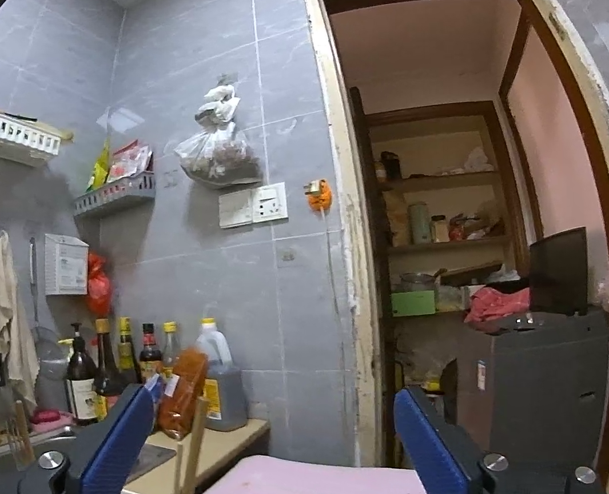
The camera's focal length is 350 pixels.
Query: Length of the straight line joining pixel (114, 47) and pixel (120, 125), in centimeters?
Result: About 41.6 cm apart.
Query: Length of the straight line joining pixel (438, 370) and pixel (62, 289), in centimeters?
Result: About 184.3 cm apart.
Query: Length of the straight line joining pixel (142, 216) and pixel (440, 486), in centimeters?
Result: About 100.0 cm apart.
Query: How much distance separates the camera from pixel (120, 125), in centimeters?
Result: Depth: 101.2 cm.
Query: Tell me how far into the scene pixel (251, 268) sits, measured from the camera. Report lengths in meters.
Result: Approximately 0.803 m.
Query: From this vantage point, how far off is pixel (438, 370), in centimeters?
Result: Pixel (438, 370) sits about 180.3 cm away.
